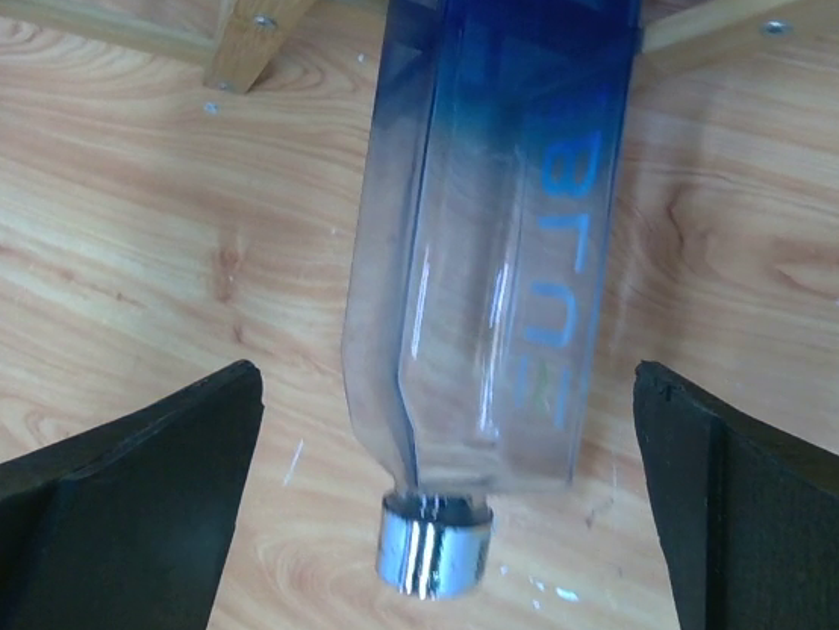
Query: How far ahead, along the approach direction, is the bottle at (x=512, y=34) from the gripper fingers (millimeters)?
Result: 92
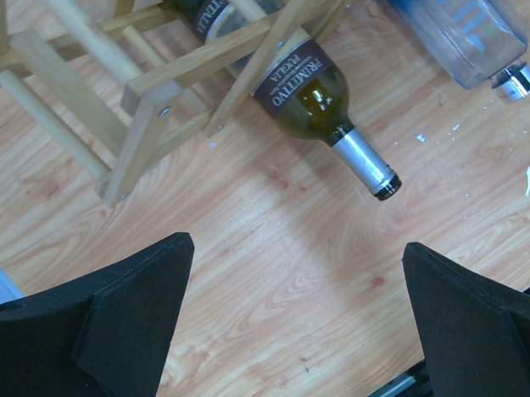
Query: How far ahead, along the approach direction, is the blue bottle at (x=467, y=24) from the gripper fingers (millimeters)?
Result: 231
